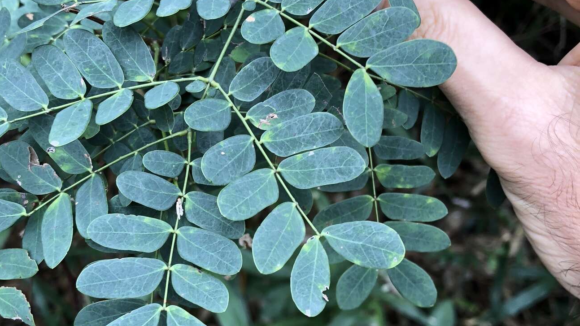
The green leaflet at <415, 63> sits 28.0 cm from the camera.
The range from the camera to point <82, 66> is 28.9 cm.
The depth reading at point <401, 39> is 28.1 cm.
